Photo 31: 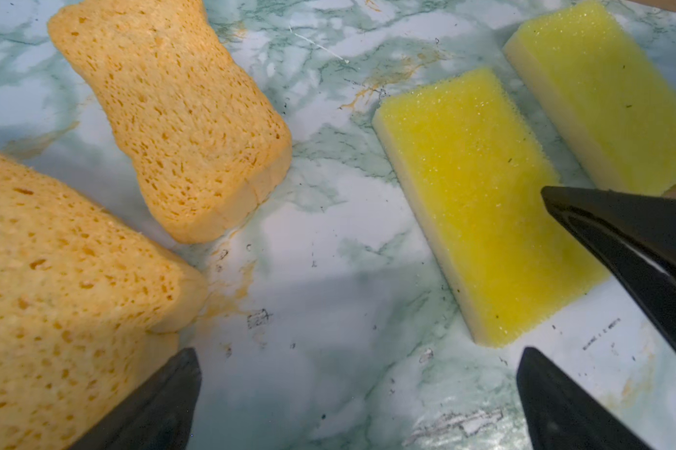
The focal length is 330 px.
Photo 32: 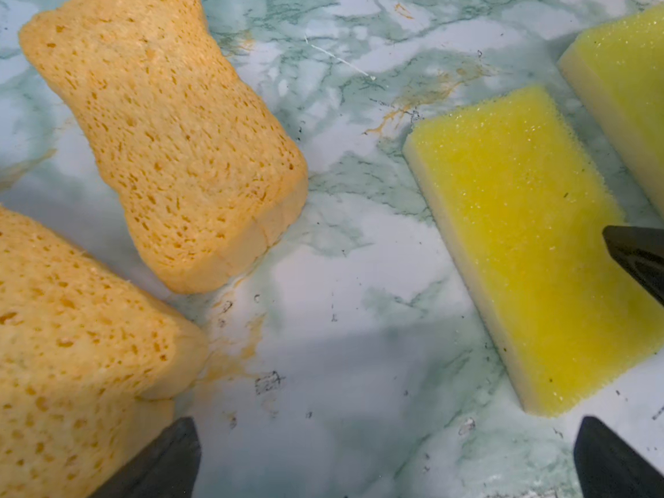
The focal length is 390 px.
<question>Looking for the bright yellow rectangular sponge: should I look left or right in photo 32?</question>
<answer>right</answer>
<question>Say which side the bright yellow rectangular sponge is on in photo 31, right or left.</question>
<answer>right</answer>
